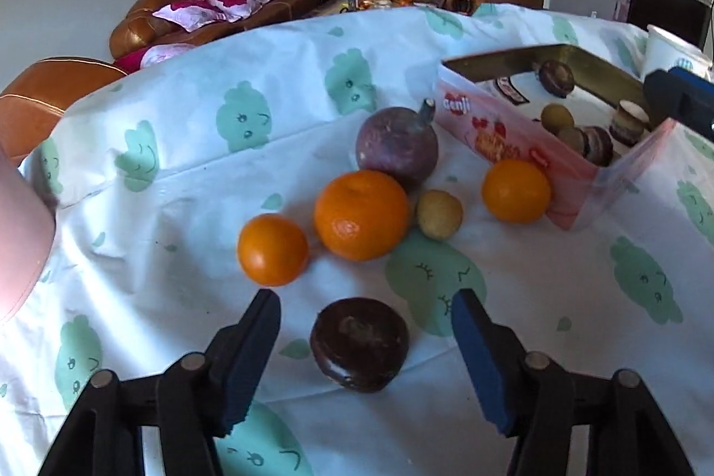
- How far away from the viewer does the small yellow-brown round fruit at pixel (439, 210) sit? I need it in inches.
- 6.5 in
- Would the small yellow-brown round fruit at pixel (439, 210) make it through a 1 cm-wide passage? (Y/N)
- N
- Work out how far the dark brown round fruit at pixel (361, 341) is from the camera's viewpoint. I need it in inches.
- 4.6 in
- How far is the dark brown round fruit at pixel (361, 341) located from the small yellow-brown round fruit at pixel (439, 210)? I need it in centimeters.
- 7.9 cm
